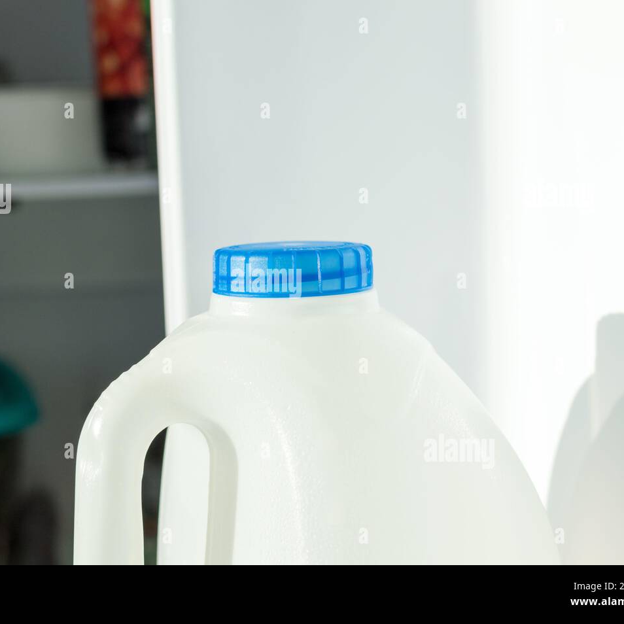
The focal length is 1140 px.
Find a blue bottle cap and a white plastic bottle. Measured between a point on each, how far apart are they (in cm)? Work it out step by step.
Blue bottle cap: pixel (292, 269), depth ≈ 29.3 cm
White plastic bottle: pixel (306, 433), depth ≈ 28.6 cm
Offset across the image ≈ 4.1 cm
Depth offset = 29.3 - 28.6 = 0.7 cm
Straight-line distance = √(offset across the image² + depth offset²) = √(4.1² + 0.7²) = 4.2 cm
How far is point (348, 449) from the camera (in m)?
0.286
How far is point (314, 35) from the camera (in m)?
0.376
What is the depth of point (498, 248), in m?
0.382
